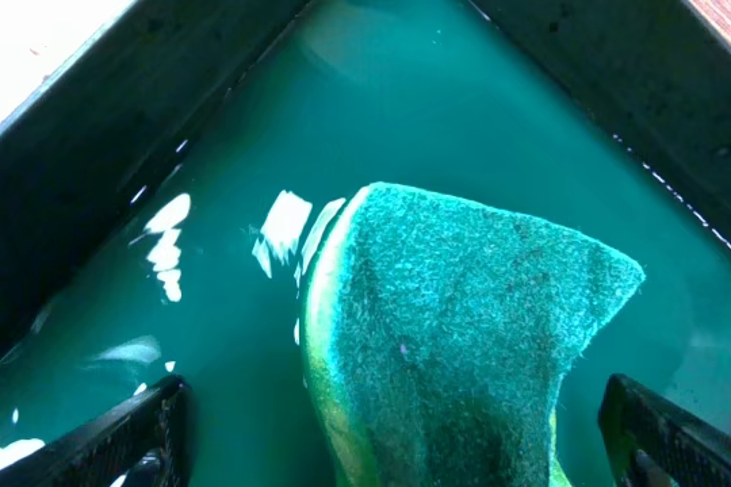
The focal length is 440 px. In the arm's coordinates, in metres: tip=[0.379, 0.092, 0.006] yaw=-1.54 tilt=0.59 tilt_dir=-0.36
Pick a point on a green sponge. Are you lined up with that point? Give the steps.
Green sponge: at (466, 292)
Where the gripper would land: (395, 400)
Offset right in the picture ≈ 0.011 m
Offset up in the picture ≈ 0.024 m
Picture right, in the arm's axes = (cos(yaw), sin(yaw)) = (cos(-1.54), sin(-1.54)) = (0.031, -1.000)
Picture up, in the arm's axes = (-sin(yaw), cos(yaw)) = (1.000, 0.031)
Move = offset right × picture right + offset up × picture up = 0.011 × (0.031, -1.000) + 0.024 × (1.000, 0.031) = (0.024, -0.010) m
Target = tip + move = (0.379, 0.092) + (0.024, -0.010) = (0.403, 0.082) m
Distance to move = √(0.024² + (-0.010)²) = 0.026 m
Lined up (within 0.02 m)? 0.026 ≥ 0.02, so no
